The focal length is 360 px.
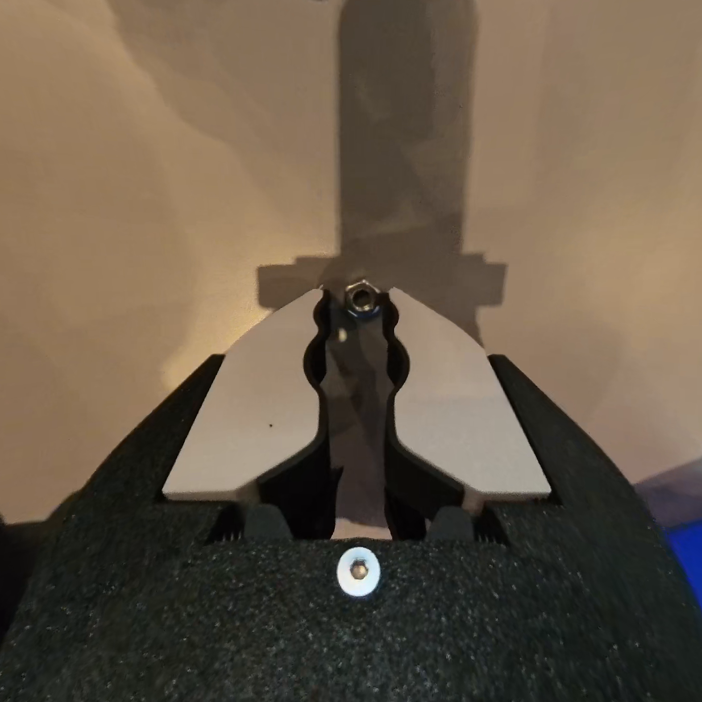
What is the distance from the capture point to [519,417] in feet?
0.25

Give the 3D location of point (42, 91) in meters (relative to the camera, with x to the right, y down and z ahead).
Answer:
(-0.108, -0.092, 0.122)

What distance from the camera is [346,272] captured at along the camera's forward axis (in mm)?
143

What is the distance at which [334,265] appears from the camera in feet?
0.47

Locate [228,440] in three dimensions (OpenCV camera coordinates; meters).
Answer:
(-0.024, 0.017, 0.073)

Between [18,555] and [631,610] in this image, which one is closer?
[631,610]

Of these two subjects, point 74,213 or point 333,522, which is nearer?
point 74,213

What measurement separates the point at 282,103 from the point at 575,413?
0.18 metres

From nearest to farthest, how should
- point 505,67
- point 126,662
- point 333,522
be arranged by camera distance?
point 126,662, point 505,67, point 333,522

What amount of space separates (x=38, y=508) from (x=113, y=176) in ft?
0.51

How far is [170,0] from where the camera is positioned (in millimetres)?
113

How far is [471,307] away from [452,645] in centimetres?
12.2

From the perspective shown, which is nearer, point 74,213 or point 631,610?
point 631,610

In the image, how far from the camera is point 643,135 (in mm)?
127

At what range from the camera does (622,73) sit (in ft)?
0.39

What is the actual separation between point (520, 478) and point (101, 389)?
165mm

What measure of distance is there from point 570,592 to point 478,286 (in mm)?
115

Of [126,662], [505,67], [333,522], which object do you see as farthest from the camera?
[333,522]

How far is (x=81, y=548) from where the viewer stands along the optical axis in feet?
0.19

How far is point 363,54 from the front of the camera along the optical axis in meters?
0.12

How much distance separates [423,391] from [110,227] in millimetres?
134

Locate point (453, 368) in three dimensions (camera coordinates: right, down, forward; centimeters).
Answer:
(2.5, 0.4, 8.9)

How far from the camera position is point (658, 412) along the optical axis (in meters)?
0.16
